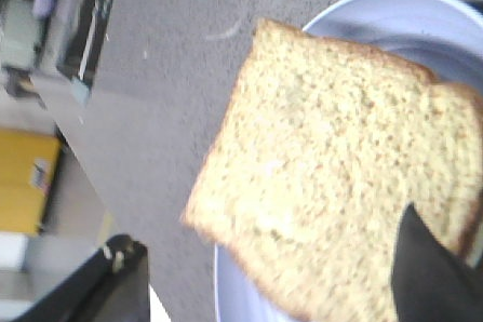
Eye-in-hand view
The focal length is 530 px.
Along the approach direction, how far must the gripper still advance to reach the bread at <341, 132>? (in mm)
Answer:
92 mm
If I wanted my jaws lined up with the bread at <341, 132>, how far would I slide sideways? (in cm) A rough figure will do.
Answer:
right: 3 cm
